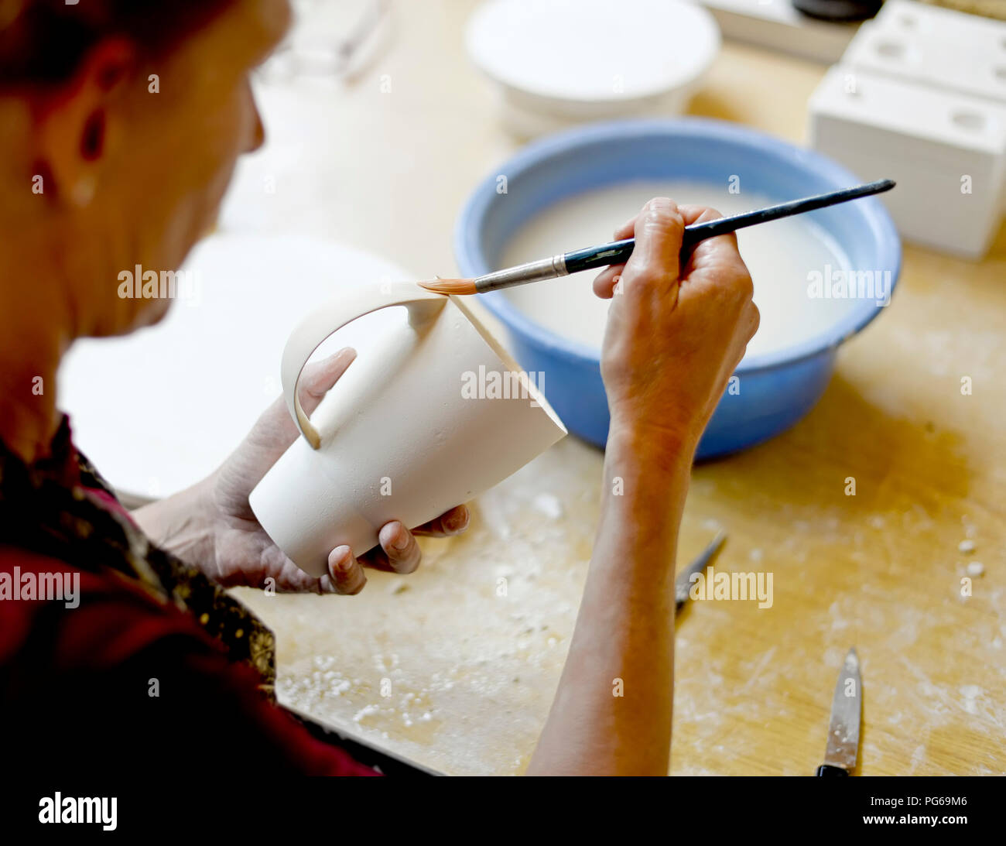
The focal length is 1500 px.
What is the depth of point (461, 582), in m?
0.850
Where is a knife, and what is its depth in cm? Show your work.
Position in the image: (844, 720)
Endpoints: (836, 775), (854, 647)
Size in pixels = sqrt((854 - 836)^2 + (775 - 647)^2) = 129 px
Physical size: about 6.6 cm
Depth = focal length * physical size / size in pixels = 1500 * 6.6 / 129 = 76.7 cm
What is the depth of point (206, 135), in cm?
60.5
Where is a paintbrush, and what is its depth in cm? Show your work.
Position in the image: (629, 244)
Endpoints: (419, 284), (891, 183)
Size in pixels = sqrt((891 - 419)^2 + (284 - 183)^2) = 483 px
Physical size: about 21.9 cm
Depth = focal length * physical size / size in pixels = 1500 * 21.9 / 483 = 68.0 cm
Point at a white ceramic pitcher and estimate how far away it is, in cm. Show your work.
Position in the image: (398, 427)
Endpoints: (265, 527), (500, 346)
Size in pixels = sqrt((500 - 265)^2 + (527 - 346)^2) = 297 px
Physical size: about 13.7 cm
Depth = focal length * physical size / size in pixels = 1500 * 13.7 / 297 = 69.2 cm
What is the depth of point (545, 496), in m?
0.894
